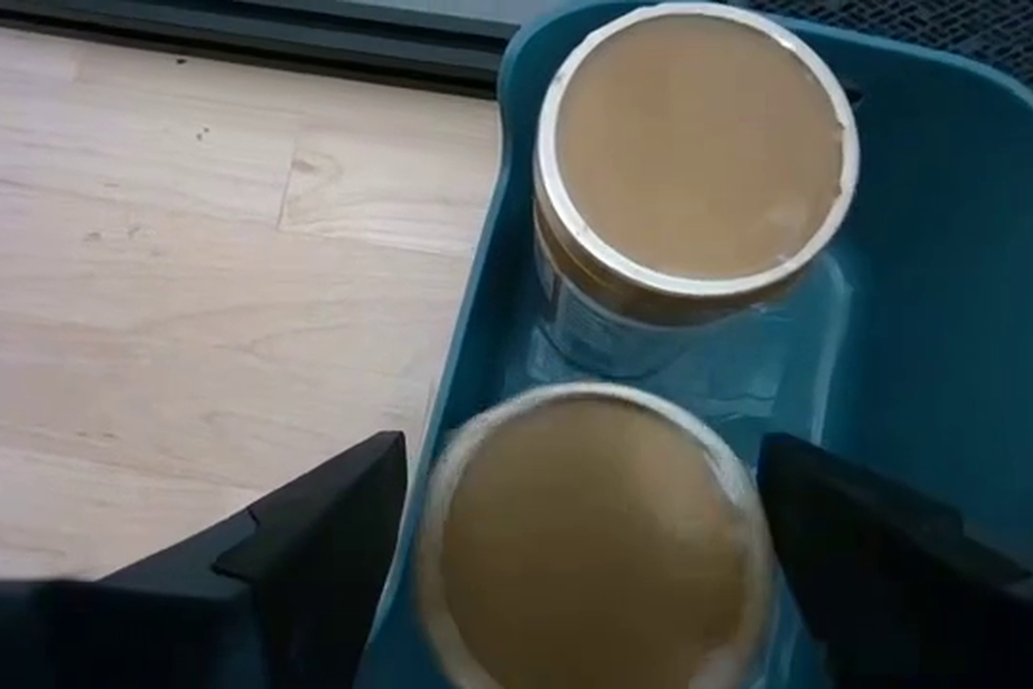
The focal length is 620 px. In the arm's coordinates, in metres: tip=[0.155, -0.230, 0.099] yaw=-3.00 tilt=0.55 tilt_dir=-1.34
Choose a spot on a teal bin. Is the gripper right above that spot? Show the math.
Teal bin: pixel (980, 305)
Spot straight below the gripper: (572, 459)
Offset right in the image ≈ 0.111 m
Offset up in the image ≈ 0.042 m
Image right, in the arm's axes = (cos(yaw), sin(yaw)) = (cos(-3.00), sin(-3.00)) = (-0.990, -0.141)
Image up, in the arm's axes = (-sin(yaw), cos(yaw)) = (0.141, -0.990)
Move = offset right × image right + offset up × image up = 0.111 × (-0.990, -0.141) + 0.042 × (0.141, -0.990) = (-0.104, -0.057) m
Target = tip + move = (0.155, -0.230) + (-0.104, -0.057) = (0.051, -0.287) m
Length of the move = √((-0.104)² + (-0.057)²) = 0.119 m
Lined up (within 0.02 m)? 0.119 ≥ 0.02, so no
